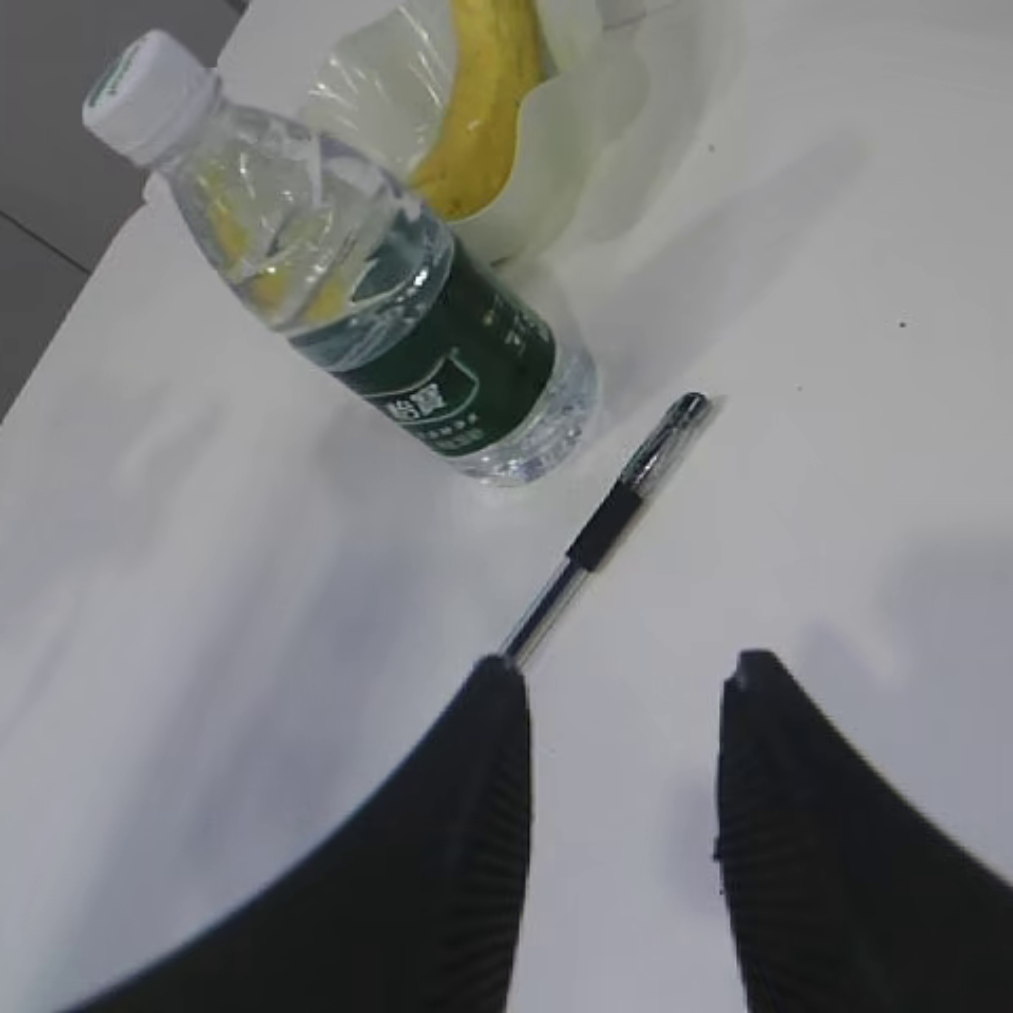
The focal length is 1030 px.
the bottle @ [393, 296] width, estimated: 57 millimetres.
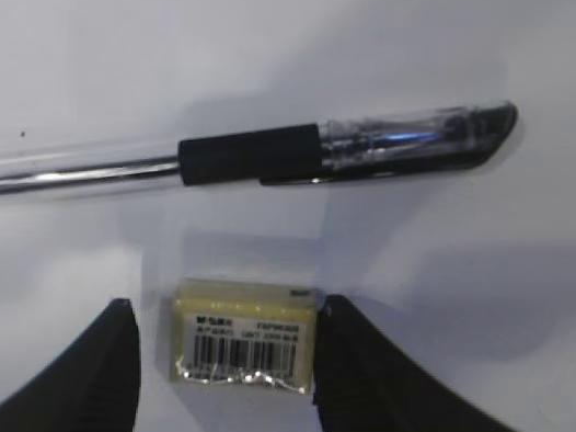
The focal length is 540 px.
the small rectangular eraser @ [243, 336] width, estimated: 22 millimetres.
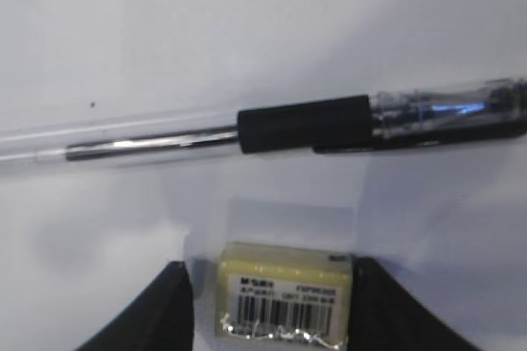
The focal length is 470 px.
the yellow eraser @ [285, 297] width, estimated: 21 millimetres.
